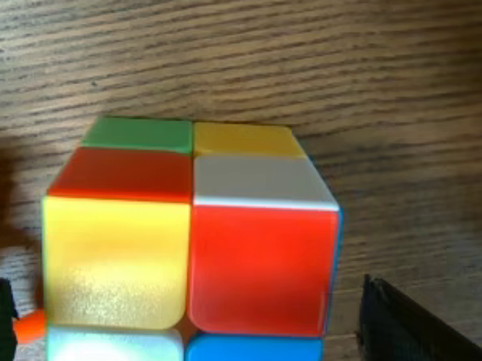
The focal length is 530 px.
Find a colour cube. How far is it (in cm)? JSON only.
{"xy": [191, 208], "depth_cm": 8.6}
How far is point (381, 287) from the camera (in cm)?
8.7
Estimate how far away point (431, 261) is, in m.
0.144
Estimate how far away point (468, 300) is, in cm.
14.7
